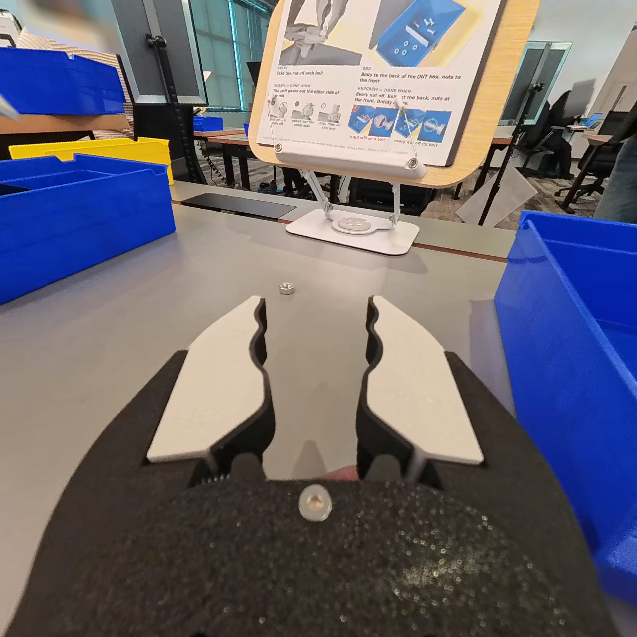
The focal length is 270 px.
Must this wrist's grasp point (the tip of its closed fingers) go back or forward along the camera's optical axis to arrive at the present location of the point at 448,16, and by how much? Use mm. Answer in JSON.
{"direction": "forward", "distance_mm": 170}

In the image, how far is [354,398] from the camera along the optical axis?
214 millimetres

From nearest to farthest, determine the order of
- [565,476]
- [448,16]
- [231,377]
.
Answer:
1. [231,377]
2. [565,476]
3. [448,16]

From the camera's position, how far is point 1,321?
0.891ft

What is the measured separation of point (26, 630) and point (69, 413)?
211 millimetres

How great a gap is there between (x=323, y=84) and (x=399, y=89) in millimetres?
107

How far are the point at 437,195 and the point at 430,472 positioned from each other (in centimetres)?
430.8

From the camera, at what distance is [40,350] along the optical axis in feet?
0.794

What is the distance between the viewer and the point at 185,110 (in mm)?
1008

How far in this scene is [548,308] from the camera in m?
0.180

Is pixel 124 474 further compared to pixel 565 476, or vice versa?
pixel 565 476

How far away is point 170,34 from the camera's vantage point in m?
0.850

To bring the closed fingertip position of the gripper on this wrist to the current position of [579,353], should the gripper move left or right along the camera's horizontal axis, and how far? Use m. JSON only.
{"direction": "right", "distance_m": 0.134}

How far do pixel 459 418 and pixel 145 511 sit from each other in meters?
0.073

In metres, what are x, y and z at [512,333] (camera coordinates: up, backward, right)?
(-0.014, -0.245, 0.178)

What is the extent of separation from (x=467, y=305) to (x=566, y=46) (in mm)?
1825

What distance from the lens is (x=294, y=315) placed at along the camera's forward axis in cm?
29.6

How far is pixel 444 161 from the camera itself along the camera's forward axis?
0.327 meters

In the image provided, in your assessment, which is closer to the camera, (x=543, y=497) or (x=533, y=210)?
(x=543, y=497)

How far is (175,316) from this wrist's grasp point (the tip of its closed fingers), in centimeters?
21.2

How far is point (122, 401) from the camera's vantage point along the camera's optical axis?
8.07 inches

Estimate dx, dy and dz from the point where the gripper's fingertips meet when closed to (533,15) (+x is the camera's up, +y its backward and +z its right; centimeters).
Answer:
(31.6, -14.4, 23.1)

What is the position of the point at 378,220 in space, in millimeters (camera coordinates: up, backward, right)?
(198, -539, 120)

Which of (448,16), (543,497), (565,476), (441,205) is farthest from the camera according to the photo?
(441,205)

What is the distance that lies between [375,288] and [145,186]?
36.5 centimetres

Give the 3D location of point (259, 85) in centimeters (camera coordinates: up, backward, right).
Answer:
(35.5, -40.8, -8.9)
